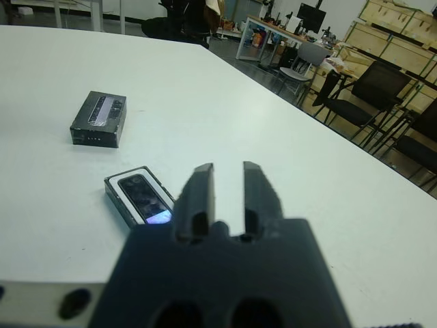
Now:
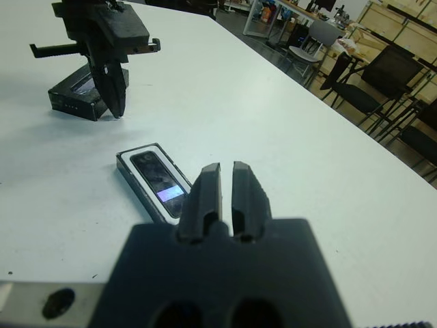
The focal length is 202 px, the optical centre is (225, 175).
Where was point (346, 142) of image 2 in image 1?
[337, 155]
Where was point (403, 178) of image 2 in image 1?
[397, 188]
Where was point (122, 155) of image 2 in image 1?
[110, 179]
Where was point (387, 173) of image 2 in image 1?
[381, 184]
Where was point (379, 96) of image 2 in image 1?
[370, 109]
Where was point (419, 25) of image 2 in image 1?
[403, 40]
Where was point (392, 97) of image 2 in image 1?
[384, 109]
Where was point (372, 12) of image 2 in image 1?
[357, 31]
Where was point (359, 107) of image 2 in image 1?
[352, 120]
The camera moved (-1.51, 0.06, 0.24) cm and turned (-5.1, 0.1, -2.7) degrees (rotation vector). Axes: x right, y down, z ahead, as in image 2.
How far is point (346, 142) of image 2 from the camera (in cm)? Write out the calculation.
Same point in image 1: (337, 155)
Lens distortion: small
With the camera's turn undone = (337, 155) rotated by (5.1, -0.1, 2.7) degrees = (339, 142)
Shift in x = 339 − 346 = -7 px, too small to triangulate
Depth by eye ≈ 46.6 cm
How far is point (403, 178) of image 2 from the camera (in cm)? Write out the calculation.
Same point in image 1: (397, 188)
Lens distortion: small
With the camera's turn undone = (397, 188) rotated by (5.1, -0.1, 2.7) degrees = (395, 178)
Shift in x = 395 − 403 = -8 px, too small to triangulate
Depth by eye ≈ 44.2 cm
